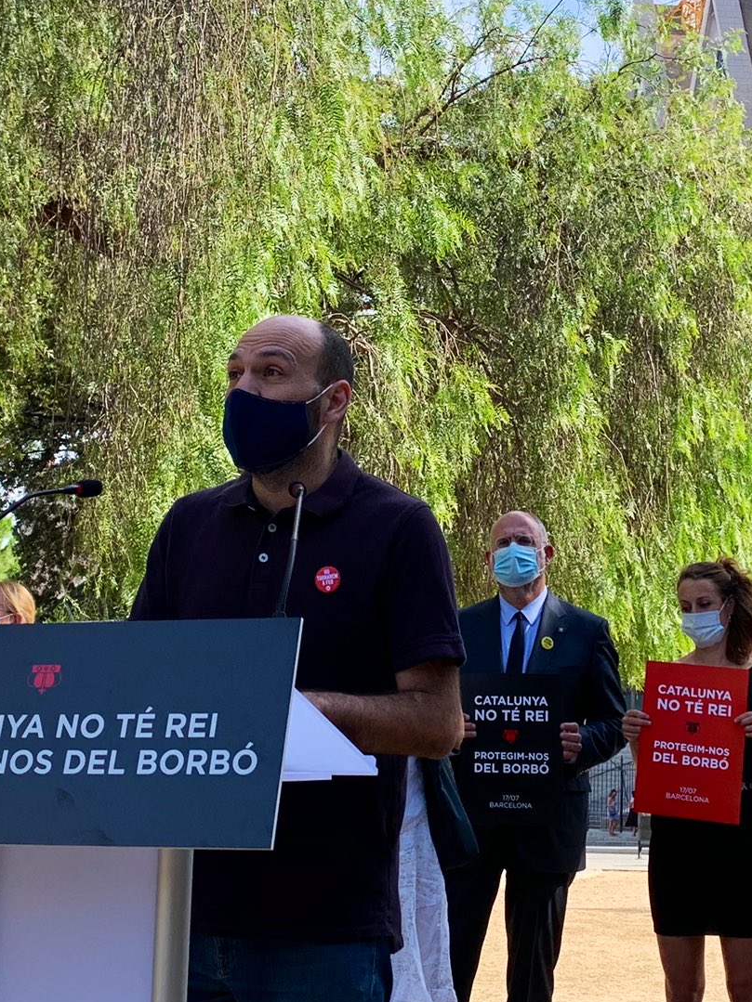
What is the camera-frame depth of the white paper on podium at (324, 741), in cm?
293.2
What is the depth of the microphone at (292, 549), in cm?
330.3
